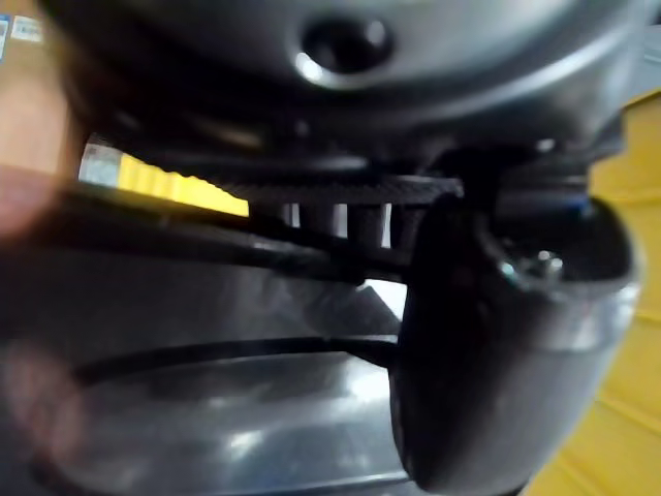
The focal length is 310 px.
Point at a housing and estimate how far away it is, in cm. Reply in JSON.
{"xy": [310, 41], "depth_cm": 4.0}
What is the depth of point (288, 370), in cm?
11.5
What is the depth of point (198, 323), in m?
0.104
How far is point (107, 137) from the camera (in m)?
0.055
